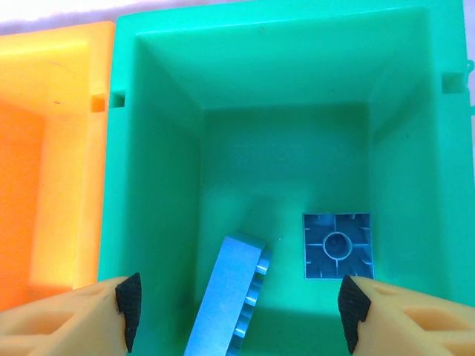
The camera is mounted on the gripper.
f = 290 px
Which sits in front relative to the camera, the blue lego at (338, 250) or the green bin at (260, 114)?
blue lego
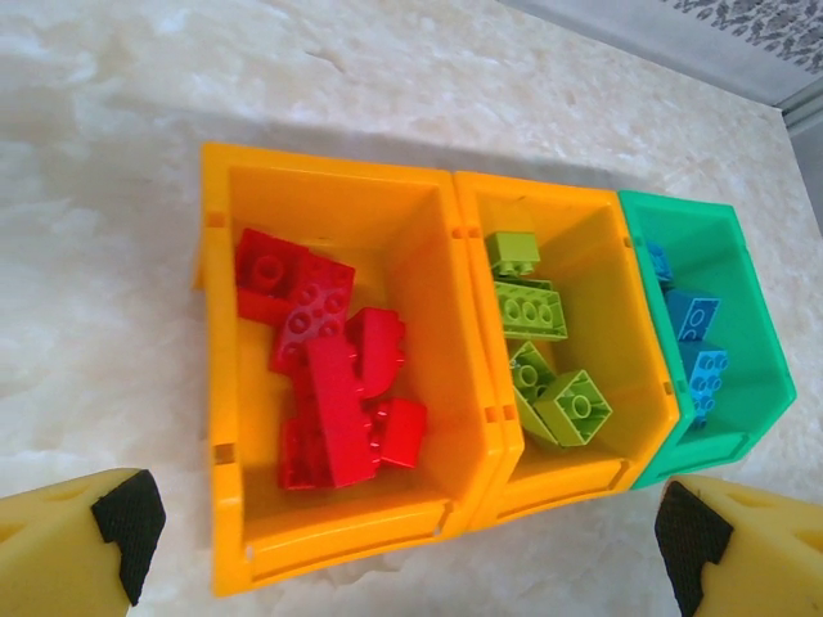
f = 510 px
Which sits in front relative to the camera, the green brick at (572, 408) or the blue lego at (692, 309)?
green brick
